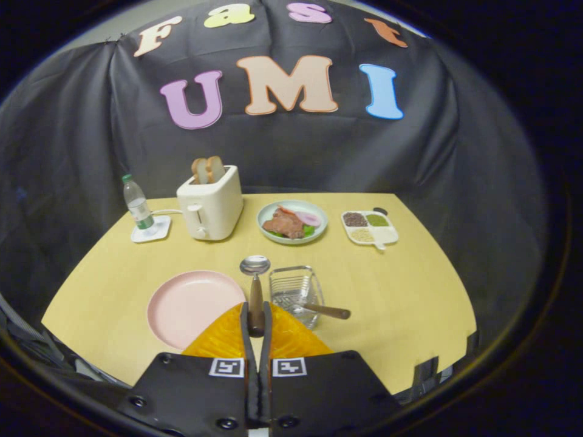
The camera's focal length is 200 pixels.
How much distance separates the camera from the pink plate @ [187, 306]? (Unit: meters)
The pink plate @ [187, 306] sits about 0.33 meters away.
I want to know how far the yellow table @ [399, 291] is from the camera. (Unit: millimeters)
Close to 378 millimeters.
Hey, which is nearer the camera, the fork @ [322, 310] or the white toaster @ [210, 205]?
The fork is closer to the camera.
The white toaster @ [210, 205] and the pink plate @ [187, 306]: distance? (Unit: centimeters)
I'd say 28 centimeters.
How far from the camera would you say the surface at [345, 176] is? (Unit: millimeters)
The camera is 812 millimeters from the surface at [345, 176].
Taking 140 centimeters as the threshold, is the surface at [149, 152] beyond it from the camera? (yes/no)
No.
